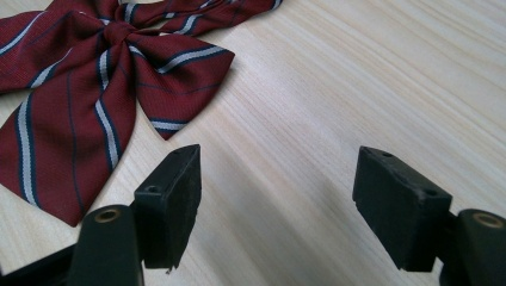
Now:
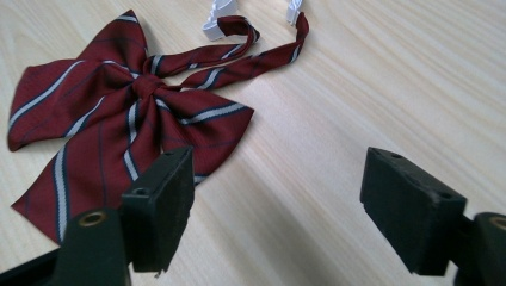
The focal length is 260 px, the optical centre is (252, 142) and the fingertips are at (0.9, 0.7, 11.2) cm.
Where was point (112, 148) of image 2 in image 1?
[82, 98]
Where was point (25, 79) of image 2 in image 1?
out of view
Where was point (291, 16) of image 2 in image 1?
out of view
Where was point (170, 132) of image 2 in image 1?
[144, 79]
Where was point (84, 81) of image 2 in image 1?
[50, 30]
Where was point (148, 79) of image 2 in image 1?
[120, 25]
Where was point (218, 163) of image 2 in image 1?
[198, 110]
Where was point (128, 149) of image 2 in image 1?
[99, 98]
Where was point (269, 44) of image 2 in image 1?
out of view
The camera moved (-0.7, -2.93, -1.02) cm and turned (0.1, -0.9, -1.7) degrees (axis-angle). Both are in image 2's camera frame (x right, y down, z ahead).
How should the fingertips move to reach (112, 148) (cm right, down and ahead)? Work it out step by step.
Same point in image 1: (82, 98)
Lens distortion: small
Corrected for the turn = (82, 98) rotated by (-0.1, 0.9, 1.7) degrees = (89, 94)
Parallax in y = 94 - 148 = -54 px
Pixels from centre = 94 - 142 = -48 px
Depth = (focal length * move down - pixels from centre * move ahead) / parallax = (260 * (-2.93) - (-48) * (-1.02)) / (-54) = (-761.8 - 48.96) / (-54) = -810.76 / (-54) = 15.0 cm
Right of the camera = (x - centre x) * depth / focal length = (112 - 252) * 15.0 / 260 = -8.1 cm
Down from the camera = (y - centre y) * depth / focal length = (148 - 142) * 15.0 / 260 = 0.3 cm
Offset = (right, down, depth) - fingertips = (-8.1, 0.3, 15.0) - (0.9, 0.7, 11.2) = (-9.0, -0.4, 3.8) cm
Between the fingers? no
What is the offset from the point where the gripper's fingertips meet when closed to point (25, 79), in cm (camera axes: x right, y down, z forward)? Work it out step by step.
Same point in image 1: out of view, so can't triangulate
Estimated depth: about 17.2 cm
Right of the camera: about -15.2 cm
Down from the camera: about -4.3 cm
Offset = (right, down, depth) - fingertips = (-15.2, -4.3, 17.2) - (0.9, 0.7, 11.2) = (-16.1, -5.0, 6.0) cm
Between the fingers? no
